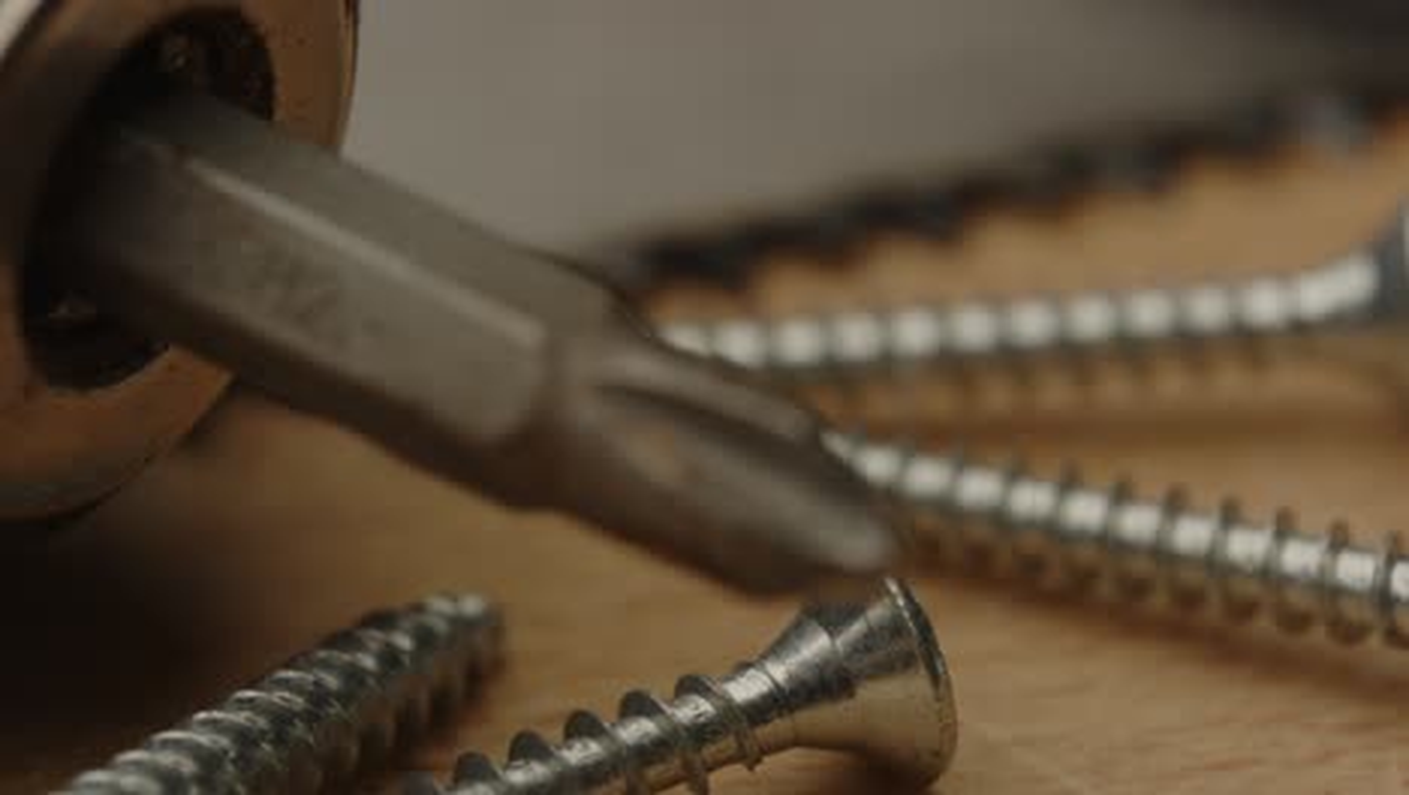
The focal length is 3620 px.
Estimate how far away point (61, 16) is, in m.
0.11
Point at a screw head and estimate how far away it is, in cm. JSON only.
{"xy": [868, 682], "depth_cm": 11.9}
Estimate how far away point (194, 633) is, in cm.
13.1
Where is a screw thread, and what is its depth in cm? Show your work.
Pixel: (1043, 326)
Edge pixels: (675, 344), (1374, 296)
Size in pixels = sqrt((1374 - 675)**2 + (344 - 296)**2) = 701 px
True size ~ 3.0 cm
Depth = focal length * true size / size in pixels = 3620 * 3.0 / 701 = 15.5 cm
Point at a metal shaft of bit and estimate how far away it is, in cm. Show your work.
Pixel: (450, 347)
Edge pixels: (70, 161), (895, 558)
Size in pixels = sqrt((895 - 70)**2 + (558 - 161)**2) = 916 px
True size ~ 2.6 cm
Depth = focal length * true size / size in pixels = 3620 * 2.6 / 916 = 10.3 cm
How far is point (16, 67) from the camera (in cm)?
10.6
